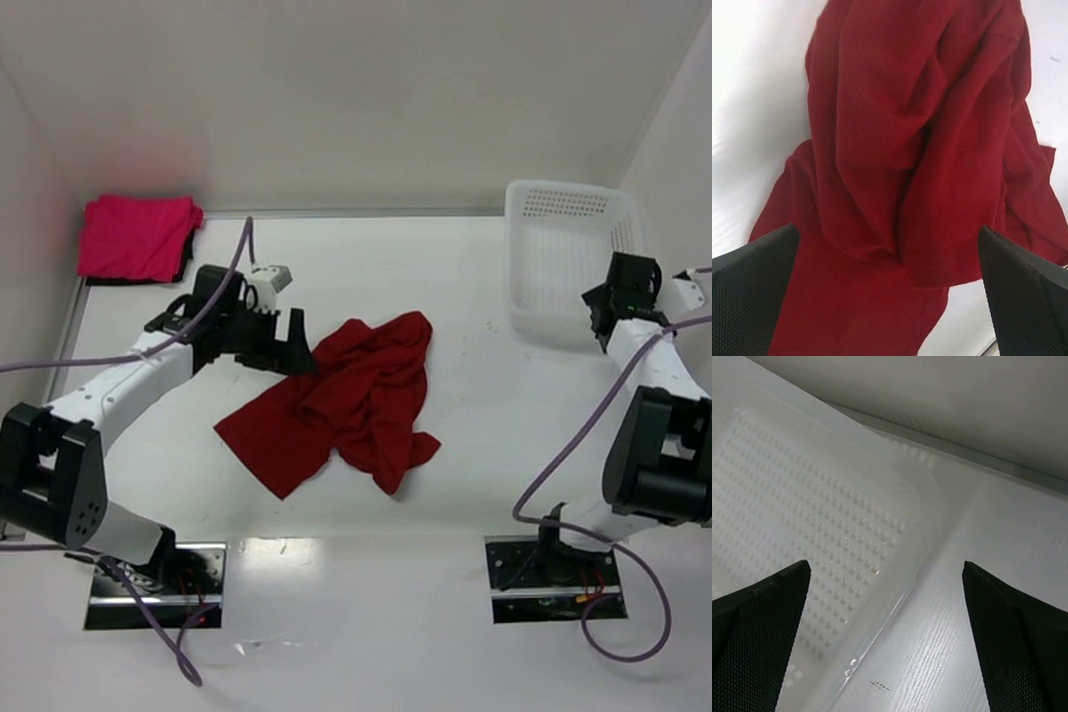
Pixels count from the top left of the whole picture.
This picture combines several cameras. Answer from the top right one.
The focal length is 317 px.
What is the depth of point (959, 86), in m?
0.221
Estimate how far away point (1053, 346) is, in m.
0.076
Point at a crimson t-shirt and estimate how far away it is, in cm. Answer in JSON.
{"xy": [906, 161], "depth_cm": 21.2}
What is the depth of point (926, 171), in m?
0.213
